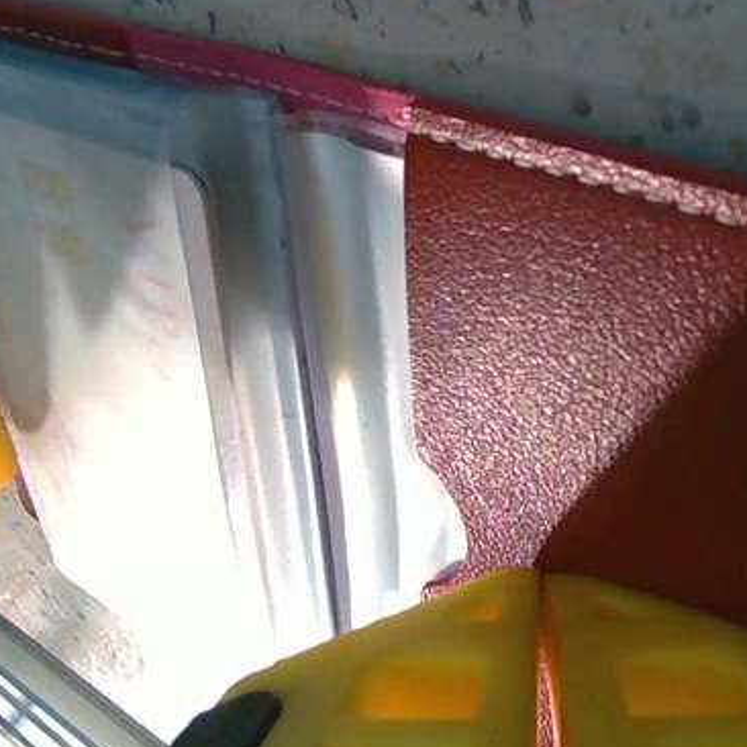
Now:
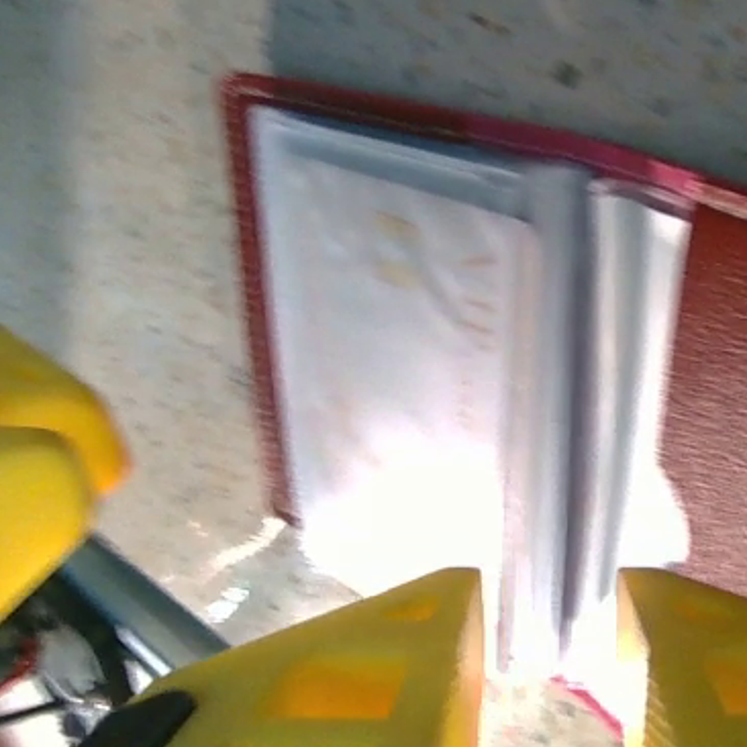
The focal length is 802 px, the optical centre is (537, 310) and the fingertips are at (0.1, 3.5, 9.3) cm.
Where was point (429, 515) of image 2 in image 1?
[166, 529]
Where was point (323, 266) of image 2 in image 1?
out of view
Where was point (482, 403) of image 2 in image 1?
[186, 400]
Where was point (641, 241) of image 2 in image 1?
[358, 187]
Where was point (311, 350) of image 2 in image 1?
[4, 336]
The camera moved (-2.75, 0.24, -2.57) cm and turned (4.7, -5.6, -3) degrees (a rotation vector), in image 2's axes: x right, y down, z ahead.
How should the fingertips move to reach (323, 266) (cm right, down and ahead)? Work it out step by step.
Match in image 1: out of view, so can't triangulate
Depth by eye: about 13.6 cm
Right of the camera = (x - centre x) * depth / focal length = (323 - 537) * 13.6 / 802 = -3.6 cm
Down from the camera = (y - centre y) * depth / focal length = (266 - 310) * 13.6 / 802 = -0.7 cm
Offset = (right, down, depth) - fingertips = (-3.6, -0.7, 13.6) - (0.1, 3.5, 9.3) = (-3.7, -4.2, 4.3) cm
Would closing now pinch that exact spot? no
